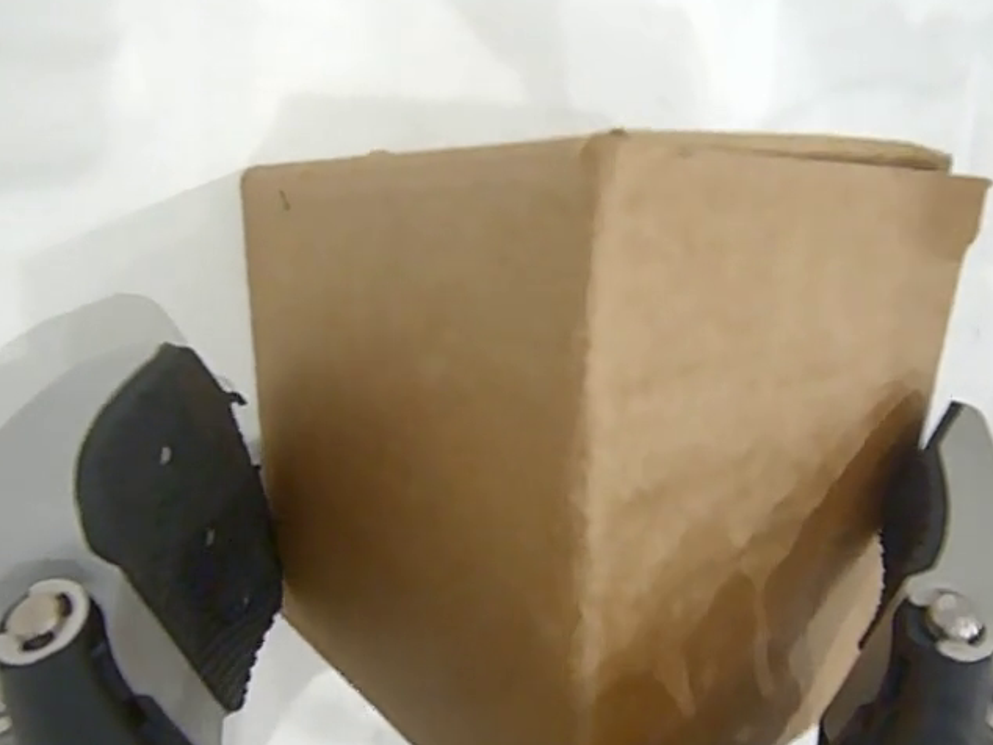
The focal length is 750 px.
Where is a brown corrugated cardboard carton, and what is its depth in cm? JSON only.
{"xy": [589, 407], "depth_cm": 6.7}
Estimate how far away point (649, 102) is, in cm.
18.0
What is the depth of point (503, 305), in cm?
7.2
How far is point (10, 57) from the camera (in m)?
0.097
